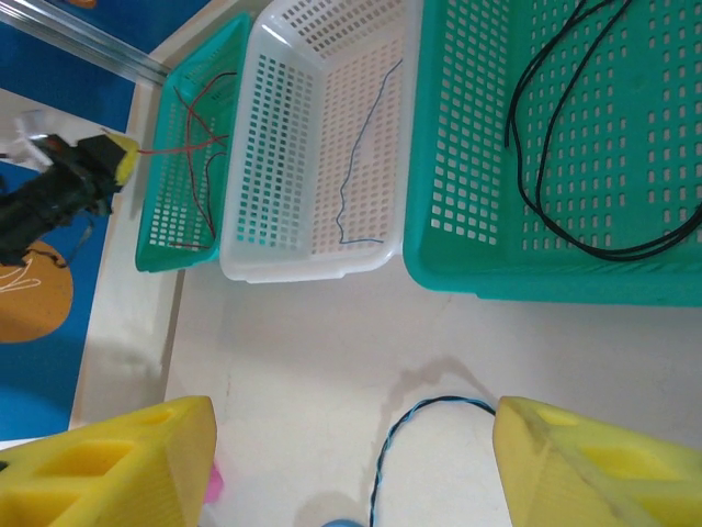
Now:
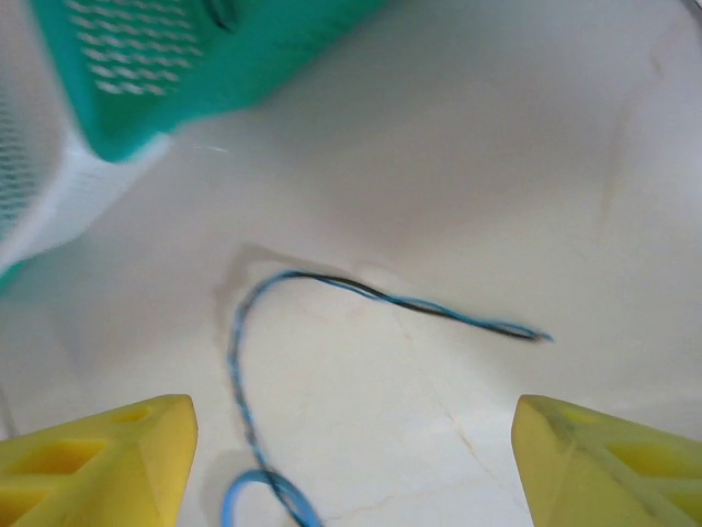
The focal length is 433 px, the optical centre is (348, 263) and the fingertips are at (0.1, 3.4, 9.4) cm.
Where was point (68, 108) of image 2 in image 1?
[402, 228]
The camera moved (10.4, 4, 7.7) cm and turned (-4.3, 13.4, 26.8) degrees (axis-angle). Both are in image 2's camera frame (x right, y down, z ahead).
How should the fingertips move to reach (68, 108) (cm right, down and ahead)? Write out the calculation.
Match in image 1: (402, 228)
Lens distortion: small
With the camera's turn undone = (402, 228) rotated by (4.3, -13.4, -26.8) degrees = (274, 199)
Parallax in x = 274 − 68 = 206 px
Pixels from centre = 274 − 348 = -74 px
Depth = (focal length × move right − pixels from centre × move ahead) / parallax = (433 × 10.4 − (-74) × 7.7) / 206 = (4503.2 − (-569.8)) / 206 = 5073 / 206 = 24.6 cm
Right of the camera ≈ -16.2 cm
Down from the camera ≈ -9.0 cm
From the fingertips = (right, down, depth) − fingertips = (-16.2, -9.0, 24.6) − (0.1, 3.4, 9.4) = (-16.3, -12.4, 15.2) cm
Is that point where the fingertips would close? no
